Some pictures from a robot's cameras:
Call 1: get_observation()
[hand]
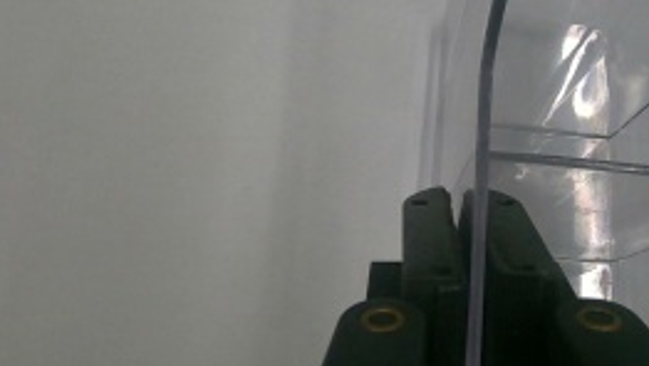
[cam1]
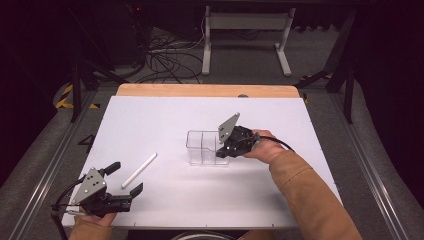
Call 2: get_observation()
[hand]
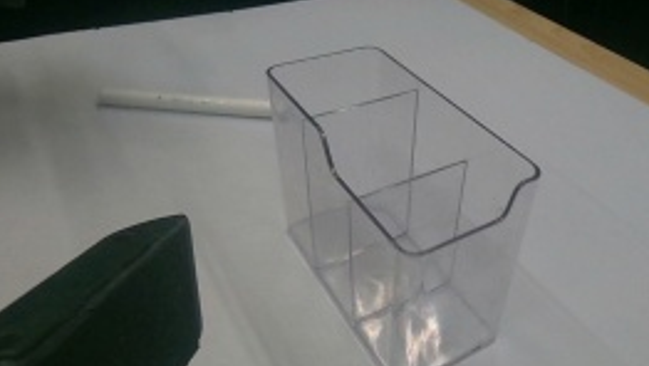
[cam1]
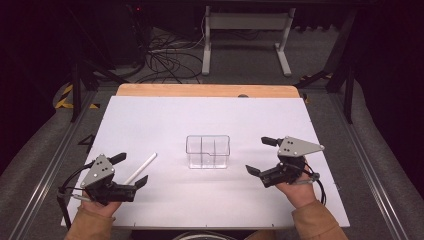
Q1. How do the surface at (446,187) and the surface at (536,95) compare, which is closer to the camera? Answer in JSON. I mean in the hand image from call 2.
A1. {"estimate": "surface at (446,187)"}

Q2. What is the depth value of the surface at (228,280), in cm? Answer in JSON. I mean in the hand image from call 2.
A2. {"estimate_cm": 29.3}

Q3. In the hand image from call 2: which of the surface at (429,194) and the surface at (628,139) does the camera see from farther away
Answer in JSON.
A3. {"estimate": "surface at (628,139)"}

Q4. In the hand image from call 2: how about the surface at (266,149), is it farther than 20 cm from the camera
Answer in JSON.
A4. {"estimate": true}

